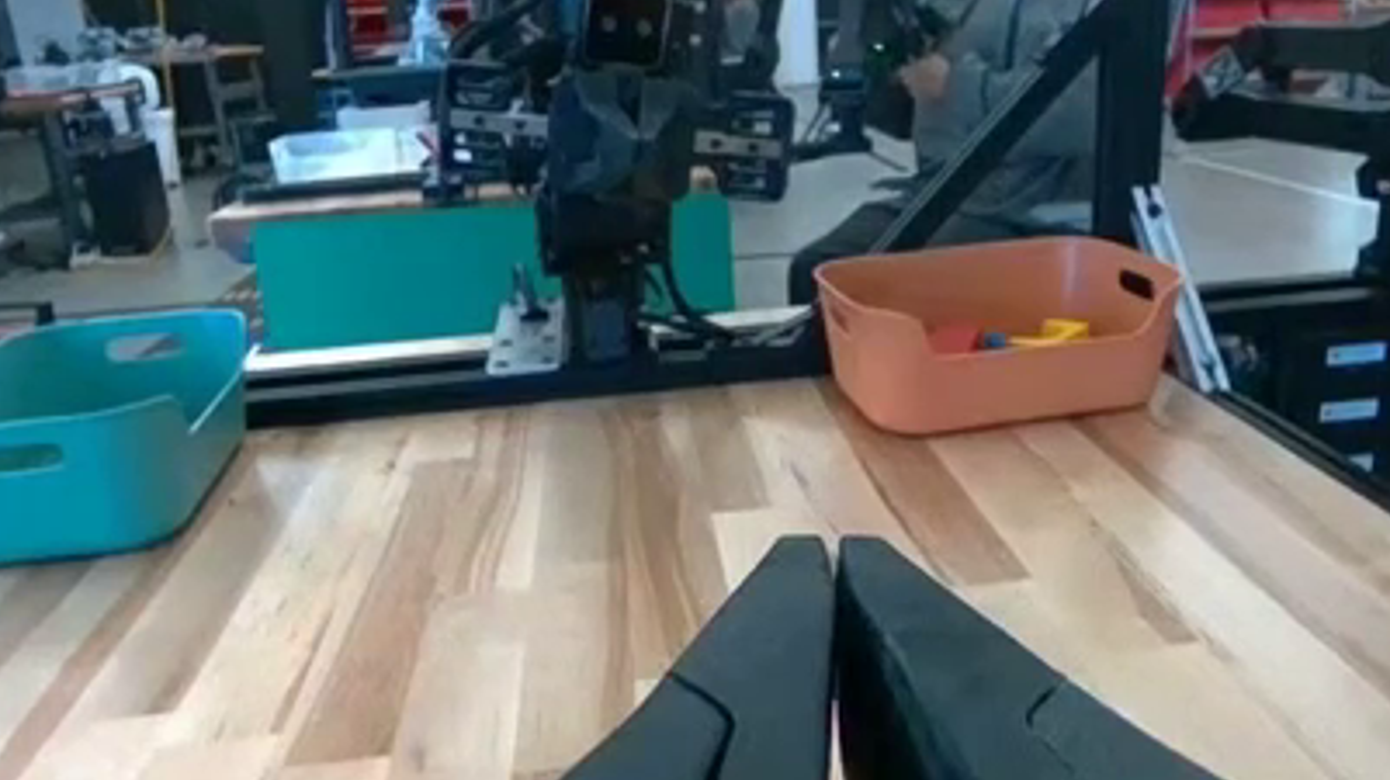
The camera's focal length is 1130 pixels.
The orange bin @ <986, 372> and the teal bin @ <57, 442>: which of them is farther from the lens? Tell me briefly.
The orange bin, by depth.
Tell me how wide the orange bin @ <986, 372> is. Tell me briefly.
200 mm, roughly.
